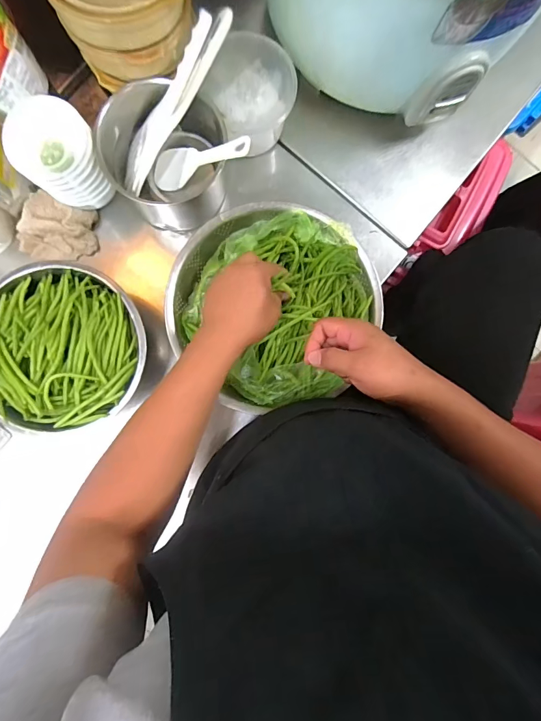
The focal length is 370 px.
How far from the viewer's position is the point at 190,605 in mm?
211

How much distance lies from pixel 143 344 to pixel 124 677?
15.16 inches

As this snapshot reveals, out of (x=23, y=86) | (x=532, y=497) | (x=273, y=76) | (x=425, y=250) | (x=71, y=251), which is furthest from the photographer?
(x=425, y=250)

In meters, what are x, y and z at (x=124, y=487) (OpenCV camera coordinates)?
(-0.140, 0.122, 0.357)

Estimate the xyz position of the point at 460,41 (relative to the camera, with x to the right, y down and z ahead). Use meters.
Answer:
(0.235, -0.396, 0.462)

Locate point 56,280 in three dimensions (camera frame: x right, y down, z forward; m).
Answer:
(-0.304, -0.113, 0.530)

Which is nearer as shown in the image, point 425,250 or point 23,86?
point 23,86

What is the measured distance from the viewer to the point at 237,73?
21.58 inches

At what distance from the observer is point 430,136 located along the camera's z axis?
639 mm

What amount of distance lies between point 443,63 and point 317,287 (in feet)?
1.09

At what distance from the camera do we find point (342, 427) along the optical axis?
0.36 metres

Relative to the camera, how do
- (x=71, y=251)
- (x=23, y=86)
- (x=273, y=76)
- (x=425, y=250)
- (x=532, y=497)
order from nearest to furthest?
(x=532, y=497), (x=23, y=86), (x=273, y=76), (x=71, y=251), (x=425, y=250)

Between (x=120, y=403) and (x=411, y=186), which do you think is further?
(x=411, y=186)

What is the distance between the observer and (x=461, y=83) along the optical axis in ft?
1.70

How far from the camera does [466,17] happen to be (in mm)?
430

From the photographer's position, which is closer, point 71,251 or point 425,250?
point 71,251

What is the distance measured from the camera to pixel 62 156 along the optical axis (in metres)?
0.52

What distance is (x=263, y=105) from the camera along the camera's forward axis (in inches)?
21.39

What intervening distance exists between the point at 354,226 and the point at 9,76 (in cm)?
51.3

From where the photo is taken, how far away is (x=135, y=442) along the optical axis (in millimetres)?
376

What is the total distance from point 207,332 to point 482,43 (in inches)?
20.23

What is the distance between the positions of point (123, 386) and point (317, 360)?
280mm

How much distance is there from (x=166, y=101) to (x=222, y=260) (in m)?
0.23
